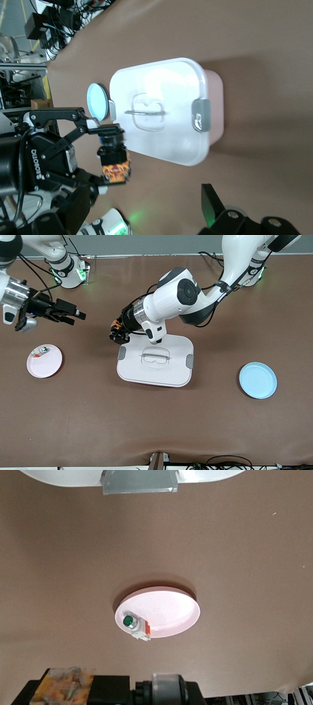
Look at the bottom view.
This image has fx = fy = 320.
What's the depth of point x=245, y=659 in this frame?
36.6 inches.
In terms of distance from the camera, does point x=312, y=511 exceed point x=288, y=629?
No.
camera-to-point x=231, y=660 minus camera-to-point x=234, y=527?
16.0 inches.
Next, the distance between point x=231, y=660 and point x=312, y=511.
21.0 inches.
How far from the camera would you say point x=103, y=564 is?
22.3 inches.
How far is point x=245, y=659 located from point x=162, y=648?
10.3 inches.
